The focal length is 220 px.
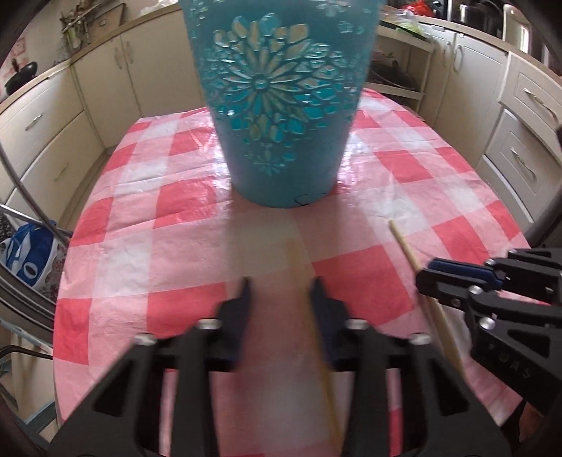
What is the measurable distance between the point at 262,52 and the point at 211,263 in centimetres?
12.8

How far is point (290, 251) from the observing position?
14.5 centimetres

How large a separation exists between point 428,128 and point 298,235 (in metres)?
0.309

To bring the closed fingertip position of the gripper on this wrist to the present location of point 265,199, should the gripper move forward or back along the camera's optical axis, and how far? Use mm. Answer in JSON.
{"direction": "forward", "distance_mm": 34}

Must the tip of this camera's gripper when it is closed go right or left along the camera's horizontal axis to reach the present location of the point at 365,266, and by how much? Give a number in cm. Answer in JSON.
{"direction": "right", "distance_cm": 5.8}

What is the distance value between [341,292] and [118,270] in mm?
163

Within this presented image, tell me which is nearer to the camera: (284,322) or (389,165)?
(284,322)

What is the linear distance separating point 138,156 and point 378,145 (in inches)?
11.77

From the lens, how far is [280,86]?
8.8cm

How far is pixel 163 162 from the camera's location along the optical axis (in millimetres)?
211

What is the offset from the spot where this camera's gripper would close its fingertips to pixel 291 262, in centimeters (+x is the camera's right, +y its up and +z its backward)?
(0.8, 1.3, -1.0)

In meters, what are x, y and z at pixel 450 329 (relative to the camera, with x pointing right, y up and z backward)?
(0.117, -0.069, -0.101)

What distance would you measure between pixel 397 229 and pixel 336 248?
56mm

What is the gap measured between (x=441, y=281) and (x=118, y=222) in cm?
25.2

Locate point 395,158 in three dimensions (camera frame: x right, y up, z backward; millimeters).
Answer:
(132, 80, -212)

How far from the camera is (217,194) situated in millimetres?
179

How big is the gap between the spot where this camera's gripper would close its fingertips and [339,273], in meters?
0.039

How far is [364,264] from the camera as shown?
137 mm

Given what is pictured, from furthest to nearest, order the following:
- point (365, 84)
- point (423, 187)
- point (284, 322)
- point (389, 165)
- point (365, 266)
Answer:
1. point (365, 84)
2. point (389, 165)
3. point (423, 187)
4. point (365, 266)
5. point (284, 322)

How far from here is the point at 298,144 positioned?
120mm

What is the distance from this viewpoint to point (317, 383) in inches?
3.66

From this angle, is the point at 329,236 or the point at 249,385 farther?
the point at 329,236

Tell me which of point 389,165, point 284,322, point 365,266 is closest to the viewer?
point 284,322

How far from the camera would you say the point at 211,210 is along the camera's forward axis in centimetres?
16.8

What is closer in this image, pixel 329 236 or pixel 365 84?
pixel 329 236

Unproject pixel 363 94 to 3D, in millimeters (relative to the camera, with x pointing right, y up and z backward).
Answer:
(158, 253, -330)

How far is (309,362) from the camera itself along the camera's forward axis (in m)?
0.101
